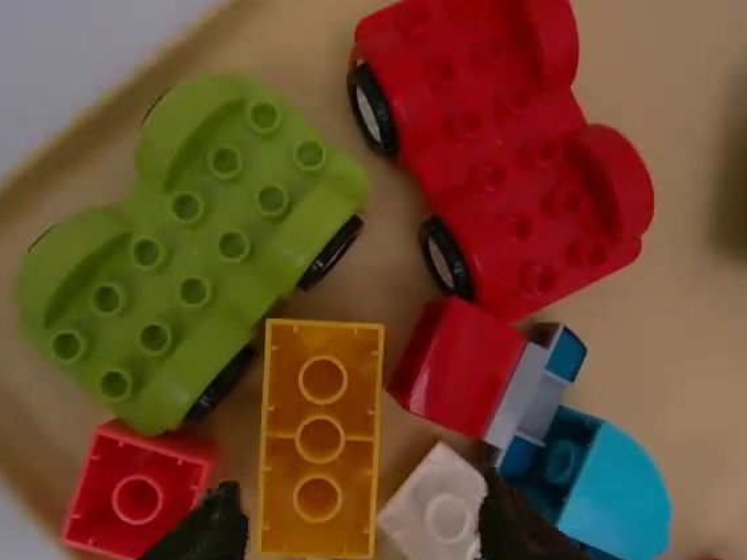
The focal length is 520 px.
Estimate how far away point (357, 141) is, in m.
0.17
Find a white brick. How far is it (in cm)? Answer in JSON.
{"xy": [442, 518], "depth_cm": 14.6}
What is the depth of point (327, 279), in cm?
16.5
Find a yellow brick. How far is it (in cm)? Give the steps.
Pixel: (321, 438)
Edges: (315, 558), (324, 322)
Apparent size = sqrt((324 - 315)**2 + (558 - 322)**2) = 236 px
True size ~ 6.4 cm
Depth = focal length * true size / apparent size = 520 * 6.4 / 236 = 14.1 cm
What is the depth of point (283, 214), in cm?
14.4
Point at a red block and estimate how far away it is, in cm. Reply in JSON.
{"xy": [461, 365], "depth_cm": 14.1}
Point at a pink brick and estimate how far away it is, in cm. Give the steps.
Pixel: (138, 490)
Edges: (118, 558), (157, 437)
Apparent size = sqrt((157 - 118)**2 + (558 - 437)**2) = 127 px
True size ~ 3.3 cm
Depth = focal length * true size / apparent size = 520 * 3.3 / 127 = 13.5 cm
